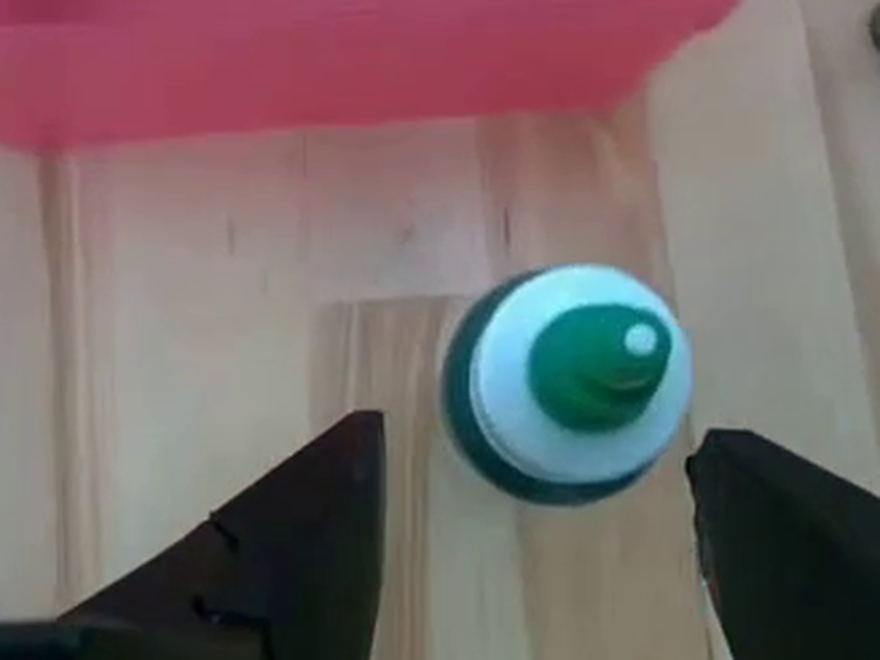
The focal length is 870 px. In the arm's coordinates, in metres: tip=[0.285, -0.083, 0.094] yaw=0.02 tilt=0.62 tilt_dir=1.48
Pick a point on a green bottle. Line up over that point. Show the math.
Green bottle: pixel (570, 382)
Where the gripper would land: (550, 453)
Offset right in the image ≈ 0.001 m
Offset up in the image ≈ 0.008 m
Image right, in the arm's axes = (cos(yaw), sin(yaw)) = (cos(0.02), sin(0.02)) = (1.000, 0.020)
Image up, in the arm's axes = (-sin(yaw), cos(yaw)) = (-0.020, 1.000)
Move = offset right × image right + offset up × image up = 0.001 × (1.000, 0.020) + 0.008 × (-0.020, 1.000) = (0.001, 0.008) m
New position = tip + move = (0.285, -0.083) + (0.001, 0.008) = (0.286, -0.075) m
Distance to move = √(0.001² + 0.008²) = 0.008 m
Lined up to begin with (within 0.02 m)? 0.008 < 0.02, so yes
